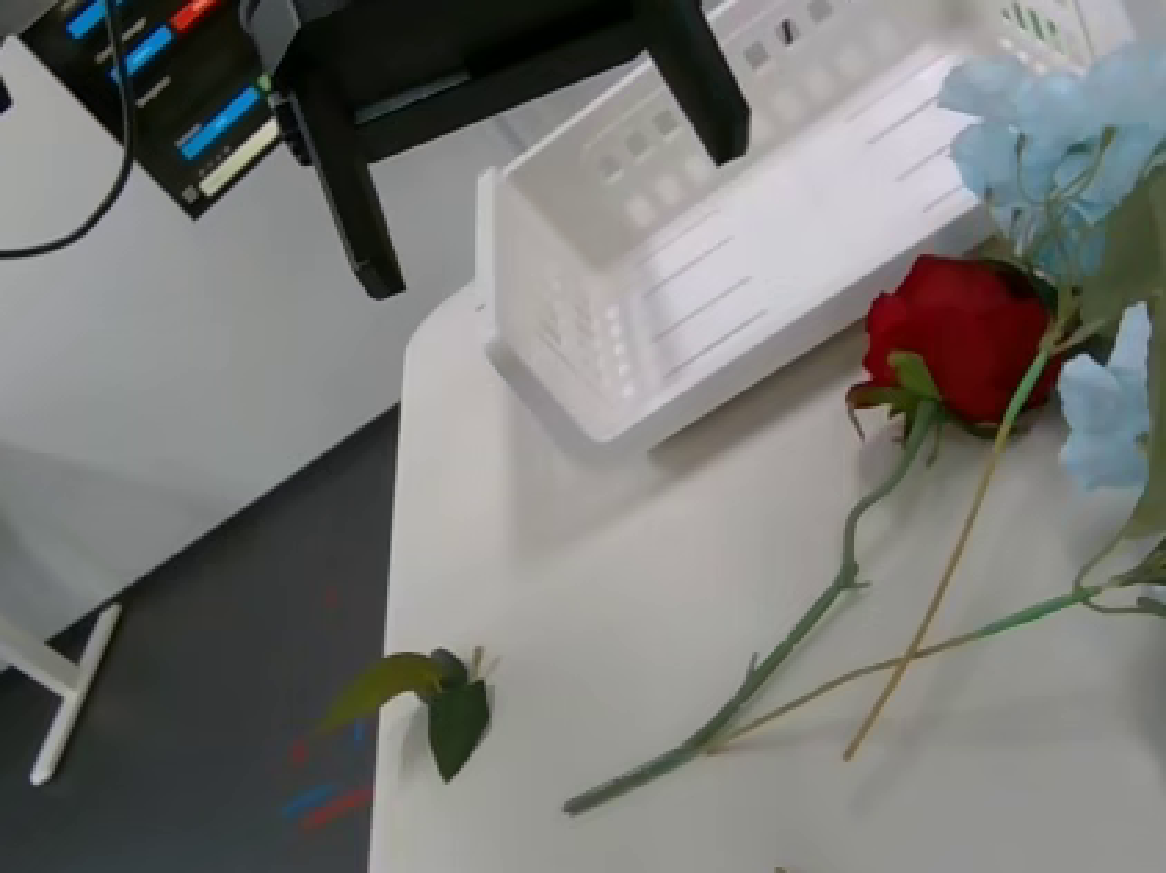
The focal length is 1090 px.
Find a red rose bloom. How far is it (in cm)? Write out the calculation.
Pixel: (976, 338)
Edges: (877, 300), (1030, 363)
Apparent span = √((1030 - 877)² + (363 - 300)²) = 165 px
True span ≈ 7.3 cm
Depth = focal length · true span / apparent span = 1090 · 7.3 / 165 = 48.2 cm
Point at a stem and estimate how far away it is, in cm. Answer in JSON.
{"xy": [926, 413], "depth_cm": 48.7}
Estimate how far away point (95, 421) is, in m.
2.89
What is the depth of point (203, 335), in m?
2.77
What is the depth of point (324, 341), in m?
2.80
